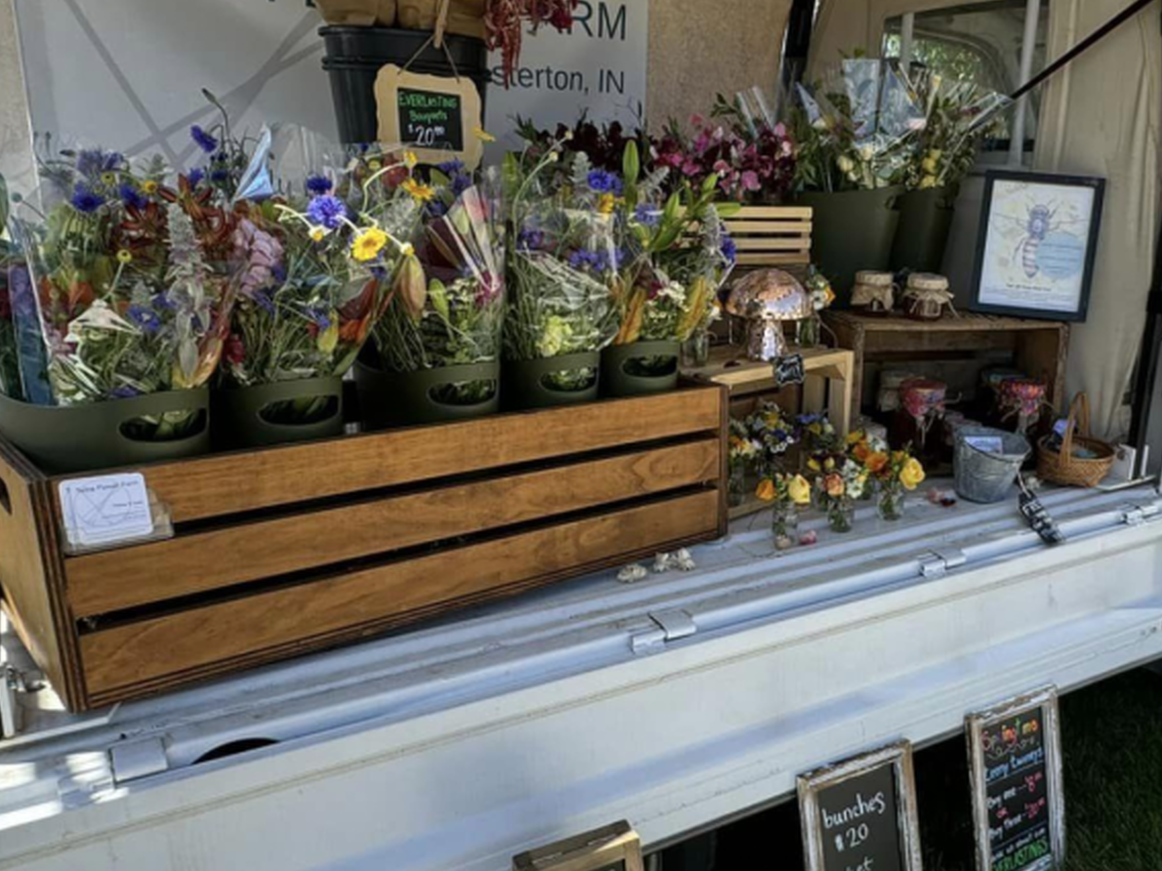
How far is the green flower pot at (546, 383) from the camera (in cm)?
202.0
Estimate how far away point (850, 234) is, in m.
2.93
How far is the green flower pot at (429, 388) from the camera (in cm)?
189.2
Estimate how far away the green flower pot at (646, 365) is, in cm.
215.6
